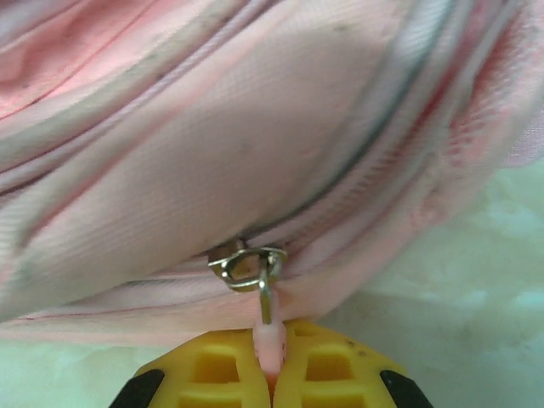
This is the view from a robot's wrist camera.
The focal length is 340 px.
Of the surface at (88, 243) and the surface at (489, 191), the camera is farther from the surface at (489, 191).
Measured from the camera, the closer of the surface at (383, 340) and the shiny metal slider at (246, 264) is the shiny metal slider at (246, 264).
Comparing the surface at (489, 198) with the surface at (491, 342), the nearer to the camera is the surface at (491, 342).
